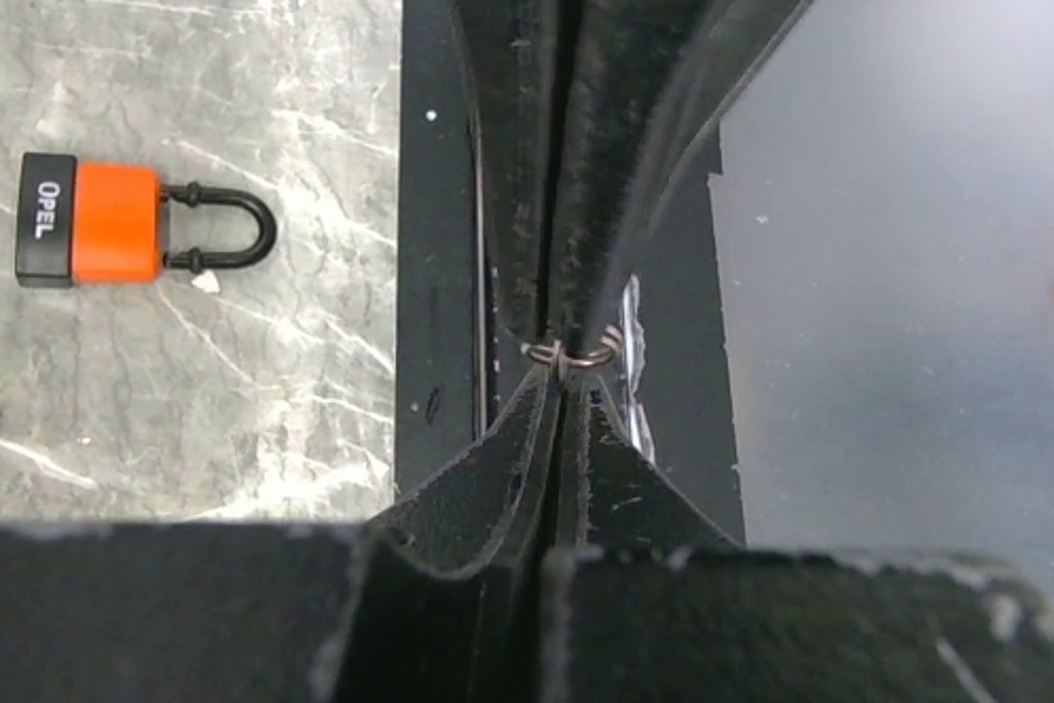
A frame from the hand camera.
Prompt: How about the orange-red padlock at pixel (87,223), does it exceed 2.8 inches across?
Response: No.

